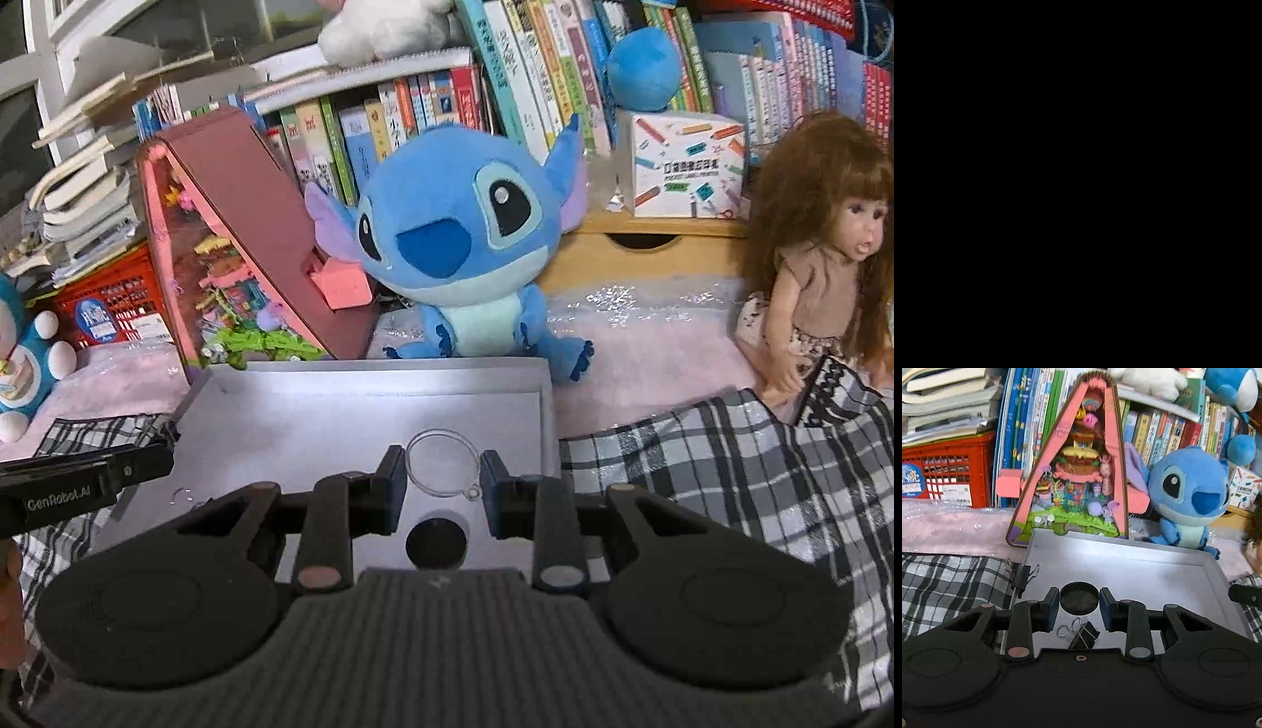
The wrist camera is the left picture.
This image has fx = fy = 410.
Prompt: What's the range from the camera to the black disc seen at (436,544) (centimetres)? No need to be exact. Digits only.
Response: 21

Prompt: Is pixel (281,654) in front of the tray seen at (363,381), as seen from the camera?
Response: Yes.

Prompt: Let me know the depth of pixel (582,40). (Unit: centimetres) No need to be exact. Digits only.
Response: 29

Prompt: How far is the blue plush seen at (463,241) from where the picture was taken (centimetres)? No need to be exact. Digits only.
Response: 24

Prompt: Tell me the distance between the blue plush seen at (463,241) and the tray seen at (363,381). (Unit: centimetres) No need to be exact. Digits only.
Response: 14

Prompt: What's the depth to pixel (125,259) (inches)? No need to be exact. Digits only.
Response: 14

